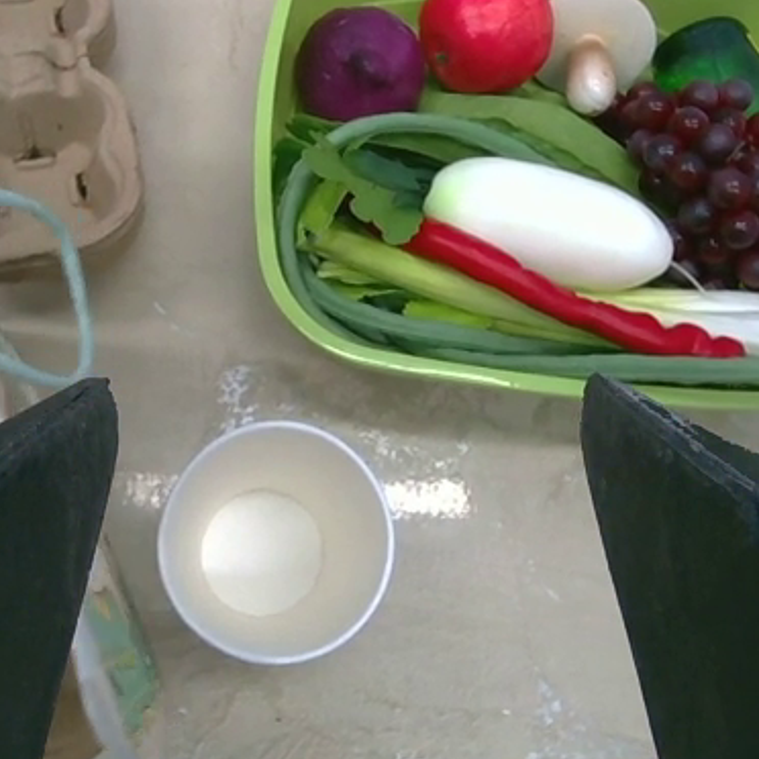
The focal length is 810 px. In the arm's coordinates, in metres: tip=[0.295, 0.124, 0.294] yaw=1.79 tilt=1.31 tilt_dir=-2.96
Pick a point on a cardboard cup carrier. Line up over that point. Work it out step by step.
Cardboard cup carrier: at (13, 64)
Going straight down, the gripper lands at: (277, 563)
Error right in the image ≈ -0.144 m
Error up in the image ≈ 0.225 m
Image right, in the arm's axes = (cos(yaw), sin(yaw)) = (cos(1.79), sin(1.79)) = (-0.217, 0.976)
Image up, in the arm's axes = (-sin(yaw), cos(yaw)) = (-0.976, -0.217)
Move = error right × image right + error up × image up = -0.144 × (-0.217, 0.976) + 0.225 × (-0.976, -0.217) = (-0.188, -0.189) m
Target = tip + move = (0.295, 0.124) + (-0.188, -0.189) = (0.107, -0.065) m
Length of the move = √((-0.188)² + (-0.189)²) = 0.267 m
Lined up before the move (within 0.02 m)? 0.267 ≥ 0.02, so no
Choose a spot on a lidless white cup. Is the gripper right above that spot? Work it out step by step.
Lidless white cup: at (274, 543)
Going straight down, the gripper lands at: (277, 563)
Error right in the image ≈ -0.002 m
Error up in the image ≈ 0.010 m
Image right, in the arm's axes = (cos(yaw), sin(yaw)) = (cos(1.79), sin(1.79)) = (-0.217, 0.976)
Image up, in the arm's axes = (-sin(yaw), cos(yaw)) = (-0.976, -0.217)
Move = error right × image right + error up × image up = -0.002 × (-0.217, 0.976) + 0.010 × (-0.976, -0.217) = (-0.009, -0.004) m
Target = tip + move = (0.295, 0.124) + (-0.009, -0.004) = (0.286, 0.120) m
Length of the move = √((-0.009)² + (-0.004)²) = 0.010 m
Lined up (within 0.02 m)? 0.010 < 0.02, so yes
